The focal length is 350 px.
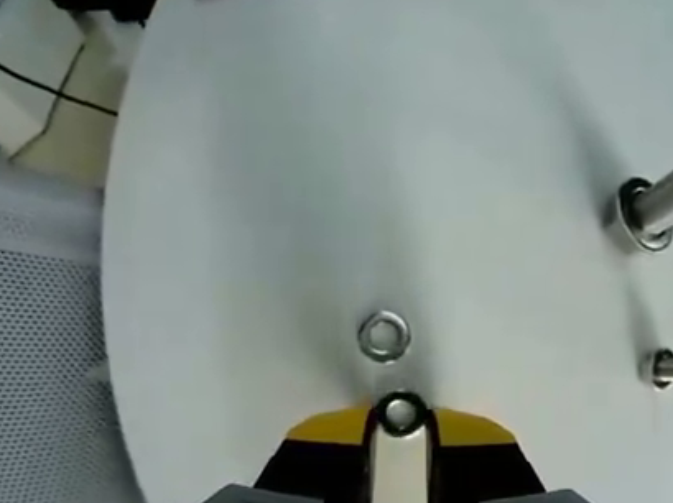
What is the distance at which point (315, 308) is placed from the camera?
133 millimetres

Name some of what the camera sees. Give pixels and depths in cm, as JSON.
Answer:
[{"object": "washer", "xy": [402, 415], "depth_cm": 11.6}, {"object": "counter", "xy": [343, 104], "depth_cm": 15.8}]

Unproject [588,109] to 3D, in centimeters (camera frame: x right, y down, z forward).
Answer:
(13.2, -7.9, 14.1)

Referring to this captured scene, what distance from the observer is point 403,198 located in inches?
5.52

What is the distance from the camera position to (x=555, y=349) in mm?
114

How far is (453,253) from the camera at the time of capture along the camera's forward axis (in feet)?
0.429

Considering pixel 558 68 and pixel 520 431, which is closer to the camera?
pixel 520 431

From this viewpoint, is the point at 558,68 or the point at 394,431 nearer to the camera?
the point at 394,431

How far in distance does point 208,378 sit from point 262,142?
0.108 meters

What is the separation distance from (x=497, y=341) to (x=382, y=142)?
9.7 centimetres

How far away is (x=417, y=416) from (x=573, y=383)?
2.57 inches

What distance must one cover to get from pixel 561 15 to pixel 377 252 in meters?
0.216

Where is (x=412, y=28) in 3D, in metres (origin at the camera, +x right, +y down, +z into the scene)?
(0.039, -0.129, 0.169)

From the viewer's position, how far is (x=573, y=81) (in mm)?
147

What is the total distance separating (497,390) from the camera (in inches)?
4.48

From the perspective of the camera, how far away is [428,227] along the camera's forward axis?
135mm

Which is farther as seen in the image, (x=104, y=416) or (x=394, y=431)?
(x=104, y=416)

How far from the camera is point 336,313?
0.431ft
